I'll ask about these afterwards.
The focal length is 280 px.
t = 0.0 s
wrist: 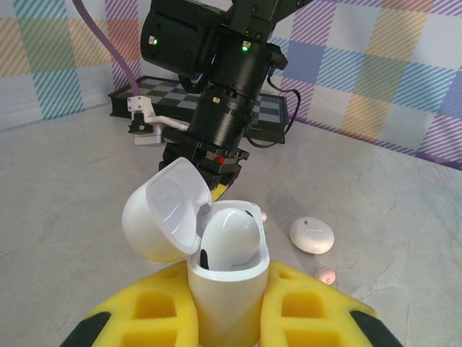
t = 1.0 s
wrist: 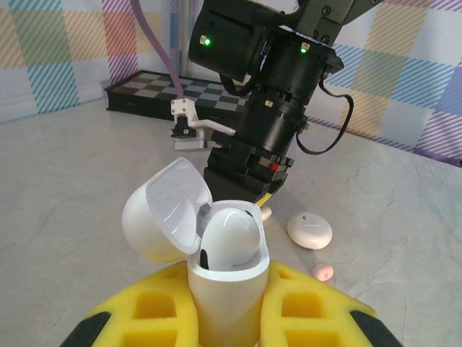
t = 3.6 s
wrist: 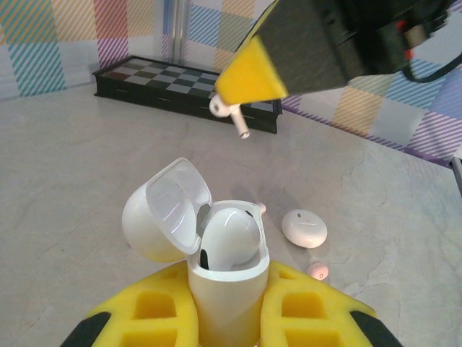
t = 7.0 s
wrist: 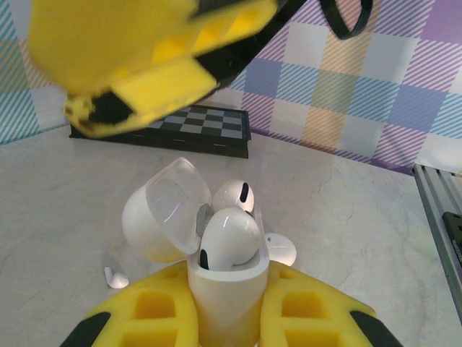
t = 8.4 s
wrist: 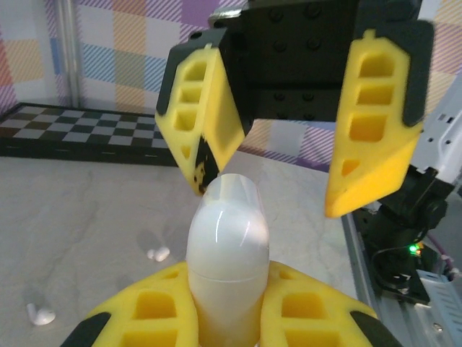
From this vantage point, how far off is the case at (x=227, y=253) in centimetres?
6.3 centimetres

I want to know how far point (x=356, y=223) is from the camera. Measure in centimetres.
49.0 centimetres

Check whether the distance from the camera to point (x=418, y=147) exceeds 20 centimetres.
yep

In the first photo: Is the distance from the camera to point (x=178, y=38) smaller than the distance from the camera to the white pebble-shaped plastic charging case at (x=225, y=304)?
nope

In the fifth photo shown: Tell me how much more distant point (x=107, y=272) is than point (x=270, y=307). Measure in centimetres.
27.0 centimetres

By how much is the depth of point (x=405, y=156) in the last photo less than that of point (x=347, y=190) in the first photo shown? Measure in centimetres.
34.3 centimetres

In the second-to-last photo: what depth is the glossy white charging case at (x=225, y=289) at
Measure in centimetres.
6.3 centimetres

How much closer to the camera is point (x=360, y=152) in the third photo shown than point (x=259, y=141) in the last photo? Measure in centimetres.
21.8 centimetres

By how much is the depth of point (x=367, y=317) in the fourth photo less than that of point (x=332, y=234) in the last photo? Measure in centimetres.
40.4 centimetres

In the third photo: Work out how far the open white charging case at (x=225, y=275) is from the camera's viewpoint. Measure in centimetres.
6.4 centimetres

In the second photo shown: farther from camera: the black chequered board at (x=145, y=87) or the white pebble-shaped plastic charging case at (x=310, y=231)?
the black chequered board

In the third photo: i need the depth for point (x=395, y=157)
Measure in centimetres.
54.7 centimetres

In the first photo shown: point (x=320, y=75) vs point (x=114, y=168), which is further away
point (x=320, y=75)

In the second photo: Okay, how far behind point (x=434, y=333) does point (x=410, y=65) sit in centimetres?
34.0 centimetres

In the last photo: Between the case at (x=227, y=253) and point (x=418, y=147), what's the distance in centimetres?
39.4 centimetres

